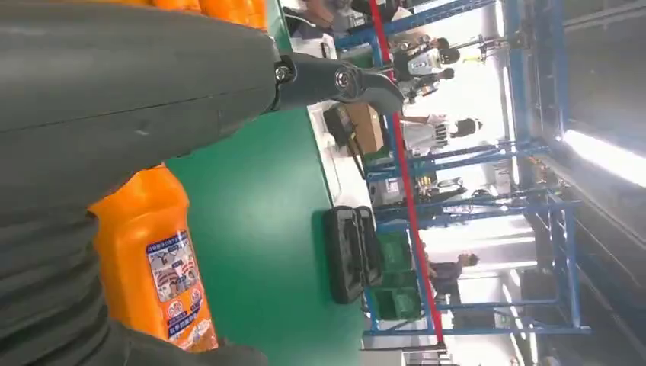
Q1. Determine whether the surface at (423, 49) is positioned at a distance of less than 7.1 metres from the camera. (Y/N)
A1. Y

